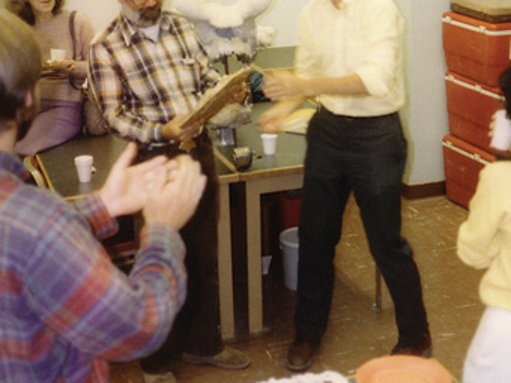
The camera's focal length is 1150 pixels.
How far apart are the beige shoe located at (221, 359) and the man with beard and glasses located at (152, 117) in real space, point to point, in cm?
104.1 centimeters

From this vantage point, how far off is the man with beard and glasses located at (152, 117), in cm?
455.2 centimeters

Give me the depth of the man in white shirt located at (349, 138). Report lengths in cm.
449.7 centimeters

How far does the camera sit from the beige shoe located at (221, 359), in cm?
473.2 centimeters

